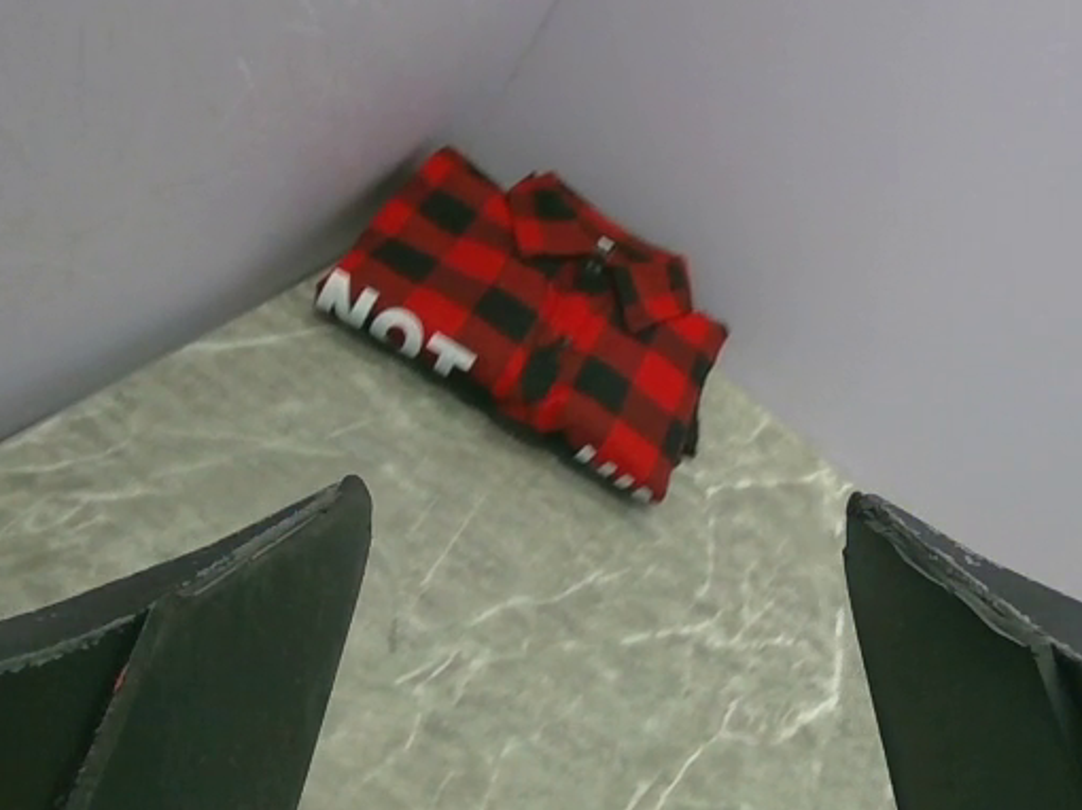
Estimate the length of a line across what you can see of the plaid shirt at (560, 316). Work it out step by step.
True size ≈ 26.4 cm
Opposite edges: (382, 208), (696, 398)
Apparent size = √((696 − 382)² + (398 − 208)²) = 367 px
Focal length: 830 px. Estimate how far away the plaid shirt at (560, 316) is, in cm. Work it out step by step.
Distance = focal length × true size / apparent size = 830 × 26.4 / 367 = 59.7 cm
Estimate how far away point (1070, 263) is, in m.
0.650
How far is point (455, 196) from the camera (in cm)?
62.6
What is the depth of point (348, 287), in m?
0.522
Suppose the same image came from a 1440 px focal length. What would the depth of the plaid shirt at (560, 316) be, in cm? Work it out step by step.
Distance = focal length × true size / apparent size = 1440 × 26.4 / 367 = 103.6 cm
